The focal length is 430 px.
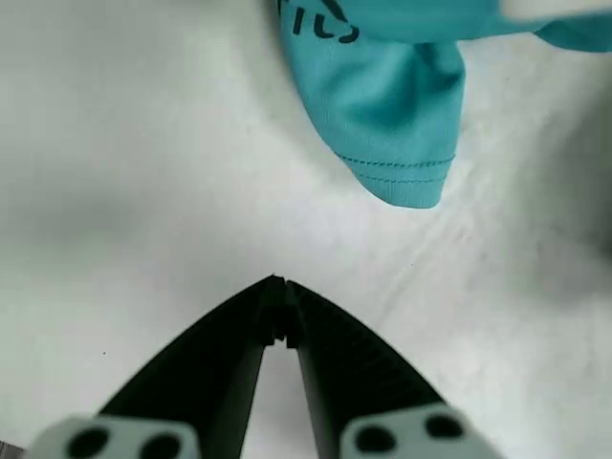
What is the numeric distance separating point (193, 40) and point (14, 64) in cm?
7.1

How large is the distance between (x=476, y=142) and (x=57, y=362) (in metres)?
0.235

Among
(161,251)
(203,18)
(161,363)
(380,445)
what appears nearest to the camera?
(380,445)

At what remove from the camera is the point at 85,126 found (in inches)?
6.97

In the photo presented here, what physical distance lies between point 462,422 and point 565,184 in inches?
6.01

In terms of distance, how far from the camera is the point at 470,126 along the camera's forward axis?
0.583ft

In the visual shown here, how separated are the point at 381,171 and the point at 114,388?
0.620ft

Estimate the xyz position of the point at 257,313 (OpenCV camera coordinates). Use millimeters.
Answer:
(-13, 23, 117)

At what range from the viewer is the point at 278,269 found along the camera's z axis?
206 millimetres

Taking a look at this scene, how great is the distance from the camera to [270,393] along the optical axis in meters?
0.240

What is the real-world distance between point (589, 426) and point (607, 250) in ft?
0.395

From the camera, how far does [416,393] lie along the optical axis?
0.282 feet

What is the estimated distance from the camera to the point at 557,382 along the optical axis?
0.785ft

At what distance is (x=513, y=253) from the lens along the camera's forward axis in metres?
0.204

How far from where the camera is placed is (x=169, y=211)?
0.634 ft

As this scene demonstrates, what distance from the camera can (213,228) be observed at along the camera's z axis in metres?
0.197

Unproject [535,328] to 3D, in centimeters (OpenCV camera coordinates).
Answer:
(11.8, 5.1, 22.3)

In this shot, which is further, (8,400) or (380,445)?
(8,400)

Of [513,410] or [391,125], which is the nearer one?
[391,125]

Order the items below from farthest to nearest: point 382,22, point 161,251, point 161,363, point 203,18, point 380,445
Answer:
1. point 161,251
2. point 203,18
3. point 382,22
4. point 161,363
5. point 380,445

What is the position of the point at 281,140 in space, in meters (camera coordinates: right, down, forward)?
(-0.010, -0.037, 0.180)

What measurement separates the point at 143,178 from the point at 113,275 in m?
0.054
